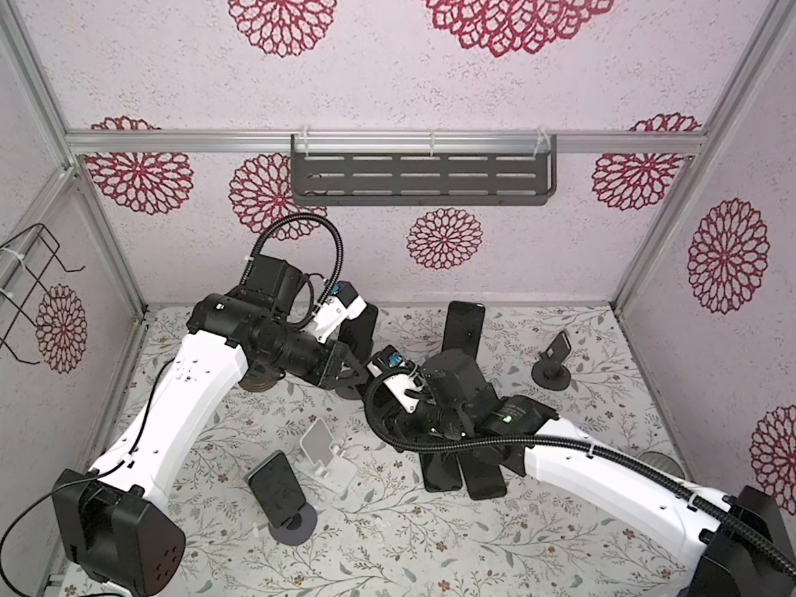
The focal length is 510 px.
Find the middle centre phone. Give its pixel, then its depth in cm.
(478, 456), 60.0 cm
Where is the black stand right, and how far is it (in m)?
(551, 372), 1.075 m
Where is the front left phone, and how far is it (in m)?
(275, 486), 1.023 m
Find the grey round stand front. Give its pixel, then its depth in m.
(302, 522), 0.900 m
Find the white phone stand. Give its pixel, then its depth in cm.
(332, 465), 94.5 cm
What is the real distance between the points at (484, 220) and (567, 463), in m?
0.72
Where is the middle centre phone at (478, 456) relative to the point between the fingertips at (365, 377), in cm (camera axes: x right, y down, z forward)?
13.2, 8.7, -15.4
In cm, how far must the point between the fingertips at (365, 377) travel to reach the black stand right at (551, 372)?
51.1
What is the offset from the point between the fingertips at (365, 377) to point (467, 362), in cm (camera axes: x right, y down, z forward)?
11.8, -2.5, -15.2
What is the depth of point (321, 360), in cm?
67.3
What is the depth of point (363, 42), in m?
0.83
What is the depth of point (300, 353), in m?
0.66
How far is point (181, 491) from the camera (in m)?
0.94
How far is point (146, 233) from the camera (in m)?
1.12
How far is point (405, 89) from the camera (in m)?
0.89
